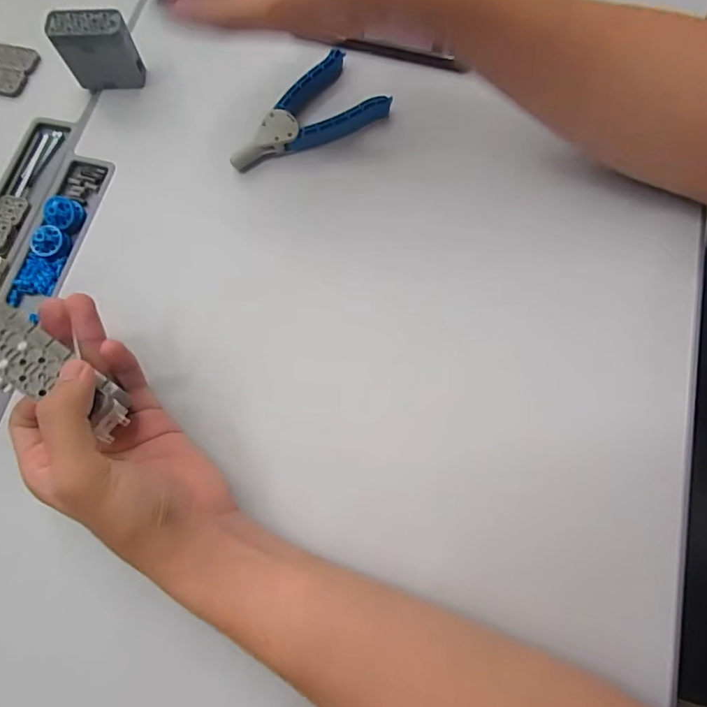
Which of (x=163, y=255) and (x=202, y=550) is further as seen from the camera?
(x=163, y=255)

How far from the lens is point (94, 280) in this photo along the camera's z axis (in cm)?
36.1

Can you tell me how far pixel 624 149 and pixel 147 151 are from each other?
36.1cm

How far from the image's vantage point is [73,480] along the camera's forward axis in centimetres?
21.2

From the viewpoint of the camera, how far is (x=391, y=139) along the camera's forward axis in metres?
0.382

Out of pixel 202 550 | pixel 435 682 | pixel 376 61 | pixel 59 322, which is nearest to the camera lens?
pixel 435 682

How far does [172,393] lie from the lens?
32.7 cm

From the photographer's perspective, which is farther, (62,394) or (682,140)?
(682,140)

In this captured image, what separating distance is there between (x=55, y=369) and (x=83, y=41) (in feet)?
0.891

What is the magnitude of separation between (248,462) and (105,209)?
233 millimetres

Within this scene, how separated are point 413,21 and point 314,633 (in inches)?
13.85

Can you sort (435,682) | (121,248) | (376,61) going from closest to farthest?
(435,682)
(121,248)
(376,61)

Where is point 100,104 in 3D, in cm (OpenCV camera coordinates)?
(-21.3, -20.9, 40.2)

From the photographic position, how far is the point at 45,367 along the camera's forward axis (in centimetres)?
25.1

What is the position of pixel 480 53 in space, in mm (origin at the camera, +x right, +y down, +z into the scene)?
(81, -193, 314)

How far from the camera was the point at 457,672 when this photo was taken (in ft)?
0.740

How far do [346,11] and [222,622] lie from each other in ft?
1.132

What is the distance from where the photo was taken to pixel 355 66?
0.400 metres

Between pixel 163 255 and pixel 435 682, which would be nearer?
pixel 435 682

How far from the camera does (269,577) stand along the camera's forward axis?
24.4cm

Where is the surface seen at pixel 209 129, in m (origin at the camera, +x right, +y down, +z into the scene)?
(-0.118, -0.183, 0.393)

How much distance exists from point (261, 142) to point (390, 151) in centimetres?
10.1

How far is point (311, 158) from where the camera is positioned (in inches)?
15.16
